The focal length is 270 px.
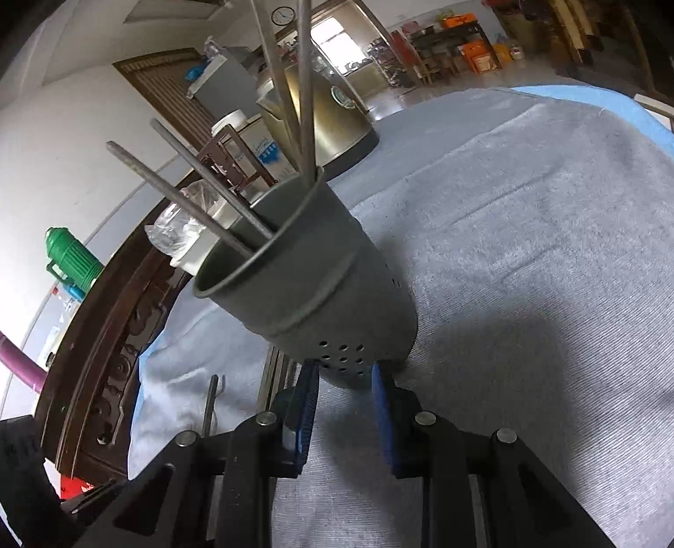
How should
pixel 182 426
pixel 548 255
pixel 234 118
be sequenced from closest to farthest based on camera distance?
pixel 548 255, pixel 182 426, pixel 234 118

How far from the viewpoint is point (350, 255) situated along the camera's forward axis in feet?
0.33

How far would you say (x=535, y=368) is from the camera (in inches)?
3.68

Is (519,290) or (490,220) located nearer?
(519,290)

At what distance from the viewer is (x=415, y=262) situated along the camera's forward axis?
187 millimetres

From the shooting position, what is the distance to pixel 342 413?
14.1 centimetres

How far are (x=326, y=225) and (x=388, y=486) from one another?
11.9 cm

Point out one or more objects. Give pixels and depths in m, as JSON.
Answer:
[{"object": "grey holder", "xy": [312, 289], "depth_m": 0.094}]

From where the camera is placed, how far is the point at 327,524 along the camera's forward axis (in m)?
0.10

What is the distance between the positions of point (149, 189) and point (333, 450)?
216.4 centimetres

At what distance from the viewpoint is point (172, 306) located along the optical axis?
573 millimetres

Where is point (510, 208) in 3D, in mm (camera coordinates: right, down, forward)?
(123, -50, 162)

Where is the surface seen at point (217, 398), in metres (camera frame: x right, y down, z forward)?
(-0.116, 0.117, 0.223)

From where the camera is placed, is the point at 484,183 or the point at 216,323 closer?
the point at 484,183

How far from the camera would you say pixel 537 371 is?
92 millimetres

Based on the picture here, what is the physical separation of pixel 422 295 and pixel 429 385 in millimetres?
60

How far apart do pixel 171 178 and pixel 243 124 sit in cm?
71.8

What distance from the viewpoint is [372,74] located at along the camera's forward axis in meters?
3.71
